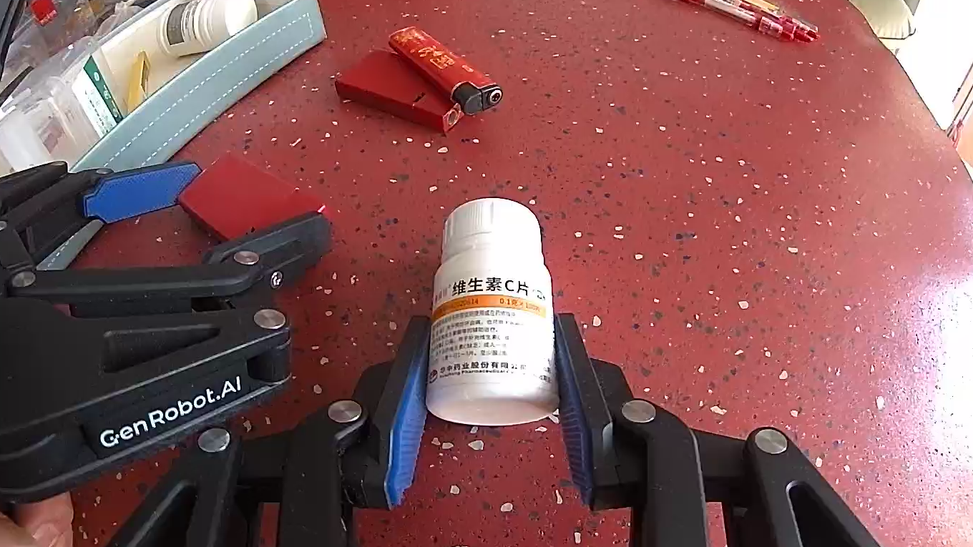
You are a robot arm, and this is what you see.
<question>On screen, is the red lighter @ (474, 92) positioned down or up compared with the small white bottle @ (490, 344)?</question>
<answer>up</answer>
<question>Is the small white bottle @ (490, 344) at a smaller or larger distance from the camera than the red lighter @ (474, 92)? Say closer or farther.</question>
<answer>closer</answer>
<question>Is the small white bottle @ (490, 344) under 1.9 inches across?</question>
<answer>Yes</answer>
